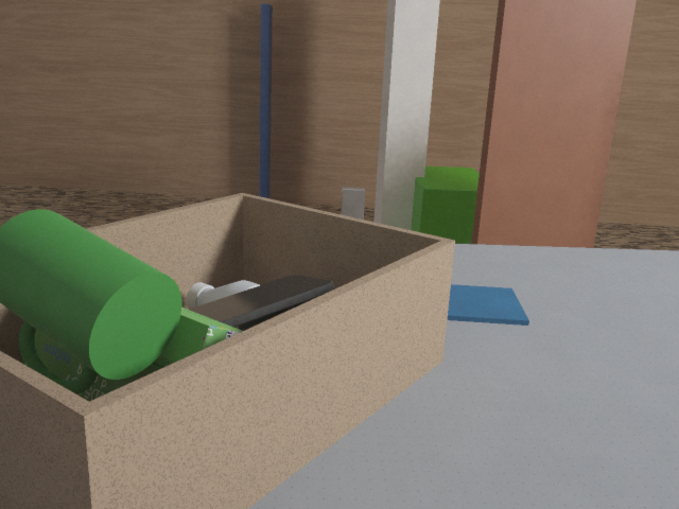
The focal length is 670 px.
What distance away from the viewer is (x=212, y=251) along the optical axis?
707 mm

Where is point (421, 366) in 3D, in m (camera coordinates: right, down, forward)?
(0.073, 0.100, 0.599)

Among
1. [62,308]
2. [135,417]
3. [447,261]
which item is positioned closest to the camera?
[135,417]

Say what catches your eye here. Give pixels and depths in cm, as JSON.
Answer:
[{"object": "mug", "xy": [80, 296], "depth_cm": 39.1}, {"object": "phone", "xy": [264, 299], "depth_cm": 56.2}, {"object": "tile", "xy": [485, 305], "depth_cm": 75.9}]

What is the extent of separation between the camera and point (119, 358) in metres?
0.411

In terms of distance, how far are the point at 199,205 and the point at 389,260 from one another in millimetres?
204

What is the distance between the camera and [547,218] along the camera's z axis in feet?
5.555

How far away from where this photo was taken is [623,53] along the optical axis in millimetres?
1574

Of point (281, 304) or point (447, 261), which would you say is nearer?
point (281, 304)

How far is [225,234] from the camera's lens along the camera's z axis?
718mm

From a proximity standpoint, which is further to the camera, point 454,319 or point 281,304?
point 454,319

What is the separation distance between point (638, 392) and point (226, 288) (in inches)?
14.97

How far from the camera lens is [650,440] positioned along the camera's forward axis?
20.70 inches

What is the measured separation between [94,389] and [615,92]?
147.9cm

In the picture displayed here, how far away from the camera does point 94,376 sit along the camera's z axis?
1.412 ft

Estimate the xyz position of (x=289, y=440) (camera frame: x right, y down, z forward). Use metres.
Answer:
(-0.034, 0.125, 0.447)

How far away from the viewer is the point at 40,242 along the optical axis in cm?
42.2

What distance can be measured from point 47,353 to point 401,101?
2247mm
